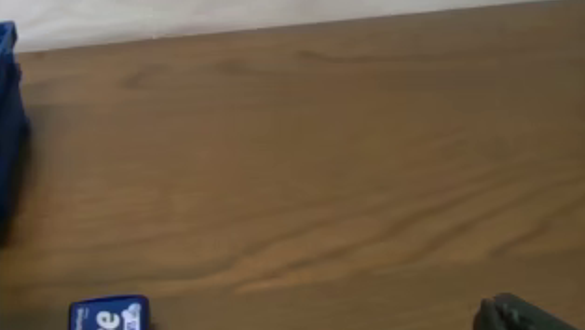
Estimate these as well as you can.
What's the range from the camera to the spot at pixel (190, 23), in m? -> 0.61
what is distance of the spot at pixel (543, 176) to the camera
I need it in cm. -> 43
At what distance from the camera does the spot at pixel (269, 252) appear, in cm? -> 36
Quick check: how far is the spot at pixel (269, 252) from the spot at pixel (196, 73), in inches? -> 9
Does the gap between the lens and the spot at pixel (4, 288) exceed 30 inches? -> no
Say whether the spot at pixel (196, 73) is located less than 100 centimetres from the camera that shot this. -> yes
